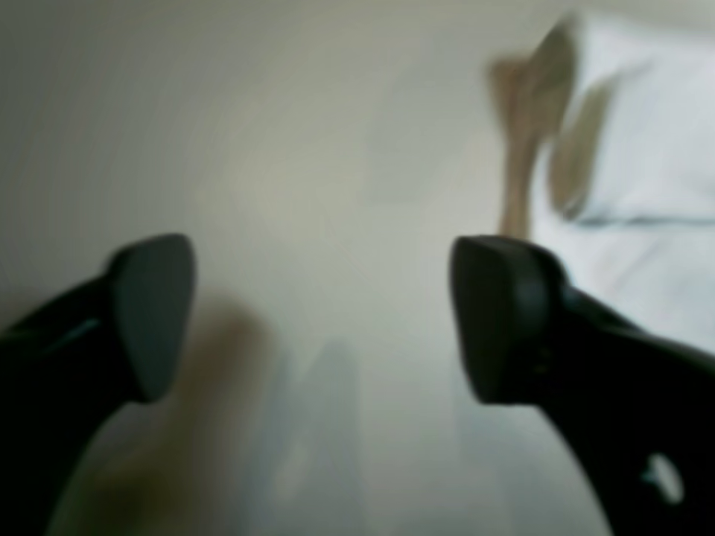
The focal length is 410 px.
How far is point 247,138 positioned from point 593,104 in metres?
0.181

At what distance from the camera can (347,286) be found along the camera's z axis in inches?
8.59

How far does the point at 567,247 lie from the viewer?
0.214m

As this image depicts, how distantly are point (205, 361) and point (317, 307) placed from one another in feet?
0.219

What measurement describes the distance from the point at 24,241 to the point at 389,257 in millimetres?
213

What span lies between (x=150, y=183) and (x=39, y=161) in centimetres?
7.2

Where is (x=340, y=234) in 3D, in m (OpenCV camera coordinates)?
(-0.010, -0.019, 0.224)

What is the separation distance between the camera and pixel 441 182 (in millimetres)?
225

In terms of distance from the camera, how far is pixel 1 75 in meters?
0.236

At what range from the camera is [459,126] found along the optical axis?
0.228 meters

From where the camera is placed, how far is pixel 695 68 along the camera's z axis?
223 millimetres

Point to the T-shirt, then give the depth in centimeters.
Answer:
(681, 148), 21.7 centimeters

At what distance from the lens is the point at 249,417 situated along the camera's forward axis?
0.677 ft

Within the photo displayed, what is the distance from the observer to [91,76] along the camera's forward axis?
0.783 ft

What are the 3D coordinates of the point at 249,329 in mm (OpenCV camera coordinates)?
(-58, 33, 215)
